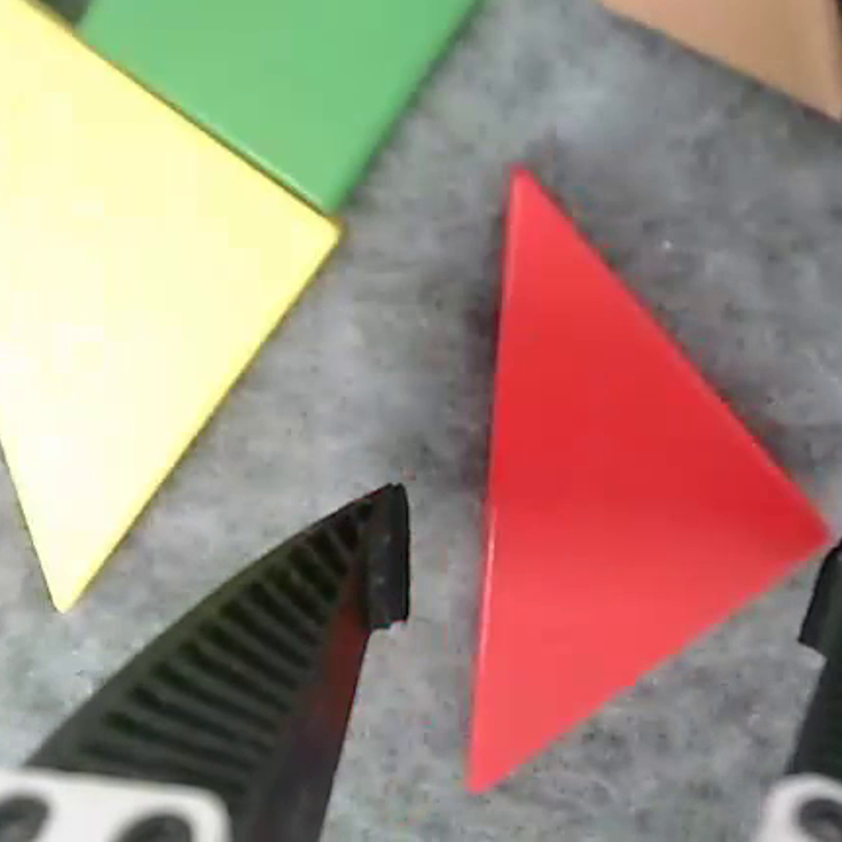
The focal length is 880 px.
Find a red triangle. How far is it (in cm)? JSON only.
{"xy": [639, 518], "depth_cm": 12.3}
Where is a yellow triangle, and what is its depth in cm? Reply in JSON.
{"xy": [124, 264], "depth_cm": 11.1}
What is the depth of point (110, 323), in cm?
11.4
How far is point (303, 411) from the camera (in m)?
0.126
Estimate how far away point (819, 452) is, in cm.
12.9
